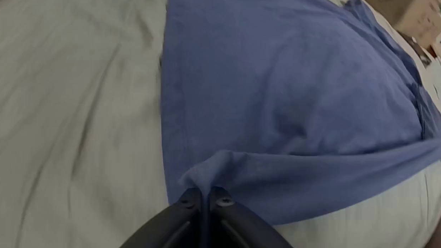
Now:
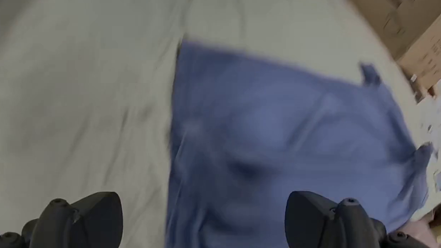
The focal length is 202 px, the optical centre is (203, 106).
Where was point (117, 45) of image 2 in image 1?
[55, 80]
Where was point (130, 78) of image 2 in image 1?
[76, 130]
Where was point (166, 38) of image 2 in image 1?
[123, 52]
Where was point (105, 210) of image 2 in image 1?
on the gripper
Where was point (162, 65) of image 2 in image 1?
[122, 98]
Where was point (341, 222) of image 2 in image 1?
on the gripper
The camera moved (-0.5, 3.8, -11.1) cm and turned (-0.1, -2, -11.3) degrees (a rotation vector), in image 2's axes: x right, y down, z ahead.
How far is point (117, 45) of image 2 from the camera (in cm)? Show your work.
Same point in image 1: (55, 80)
Lens distortion: too large to triangulate
Depth by eye ≈ 28.8 cm
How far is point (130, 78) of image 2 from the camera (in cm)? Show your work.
Same point in image 1: (76, 130)
Lens distortion: too large to triangulate
Depth by eye ≈ 26.5 cm
